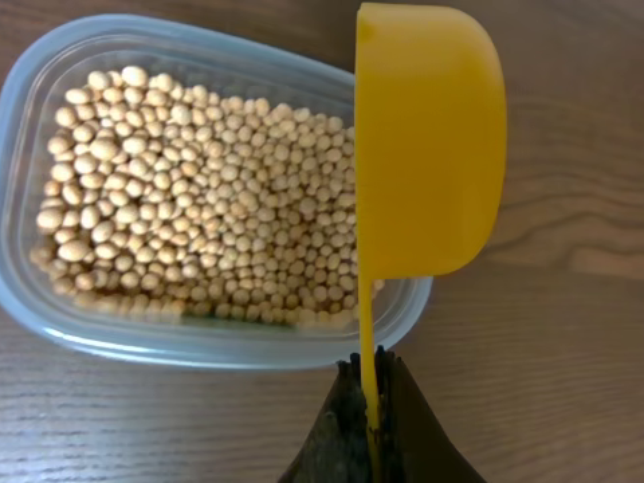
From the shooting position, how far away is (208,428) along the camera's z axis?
0.23 meters

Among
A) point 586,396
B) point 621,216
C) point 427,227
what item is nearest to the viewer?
point 427,227

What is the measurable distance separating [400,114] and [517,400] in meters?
0.26

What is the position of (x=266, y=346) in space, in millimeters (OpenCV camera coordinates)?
(-20, 39, 166)

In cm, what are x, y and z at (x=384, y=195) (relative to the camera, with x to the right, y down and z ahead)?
(1.3, -0.9, 8.6)

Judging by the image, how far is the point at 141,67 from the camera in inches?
6.67

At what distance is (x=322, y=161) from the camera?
0.20 m

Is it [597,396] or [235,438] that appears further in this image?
[597,396]

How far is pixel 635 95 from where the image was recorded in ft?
1.10

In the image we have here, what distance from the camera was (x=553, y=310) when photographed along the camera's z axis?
0.29m

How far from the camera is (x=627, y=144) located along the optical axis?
1.079ft

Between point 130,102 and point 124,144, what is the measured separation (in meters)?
0.02

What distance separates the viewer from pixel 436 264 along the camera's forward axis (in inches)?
3.59

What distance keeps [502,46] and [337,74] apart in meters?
0.18

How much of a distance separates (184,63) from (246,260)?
81 millimetres

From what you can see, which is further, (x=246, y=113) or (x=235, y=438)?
(x=235, y=438)

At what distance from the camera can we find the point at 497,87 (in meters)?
0.09

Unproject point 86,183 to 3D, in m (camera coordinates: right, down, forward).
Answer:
(-0.086, -0.021, 0.167)

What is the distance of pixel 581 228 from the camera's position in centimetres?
30.8

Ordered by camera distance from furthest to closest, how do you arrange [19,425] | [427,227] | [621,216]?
1. [621,216]
2. [19,425]
3. [427,227]

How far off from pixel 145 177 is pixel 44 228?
3.8 cm

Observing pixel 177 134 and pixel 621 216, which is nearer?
pixel 177 134
